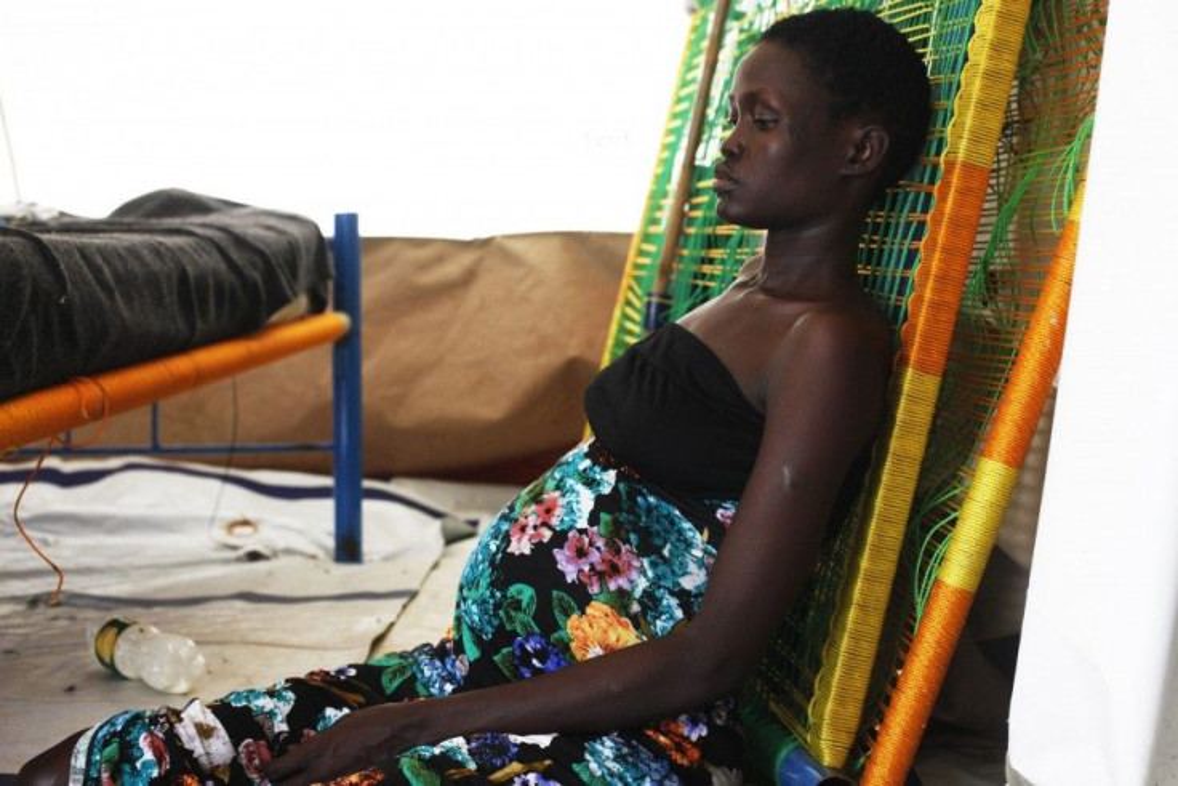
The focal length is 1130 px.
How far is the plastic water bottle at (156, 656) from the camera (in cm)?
194.6
